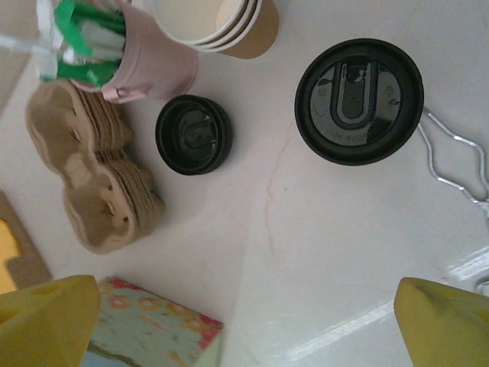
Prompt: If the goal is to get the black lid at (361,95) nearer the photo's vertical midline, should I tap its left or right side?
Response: Right

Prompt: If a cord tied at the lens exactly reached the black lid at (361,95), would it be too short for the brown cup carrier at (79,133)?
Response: Yes

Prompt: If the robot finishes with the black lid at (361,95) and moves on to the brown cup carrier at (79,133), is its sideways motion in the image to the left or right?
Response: Left

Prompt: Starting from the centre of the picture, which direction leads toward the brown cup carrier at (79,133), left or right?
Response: Left

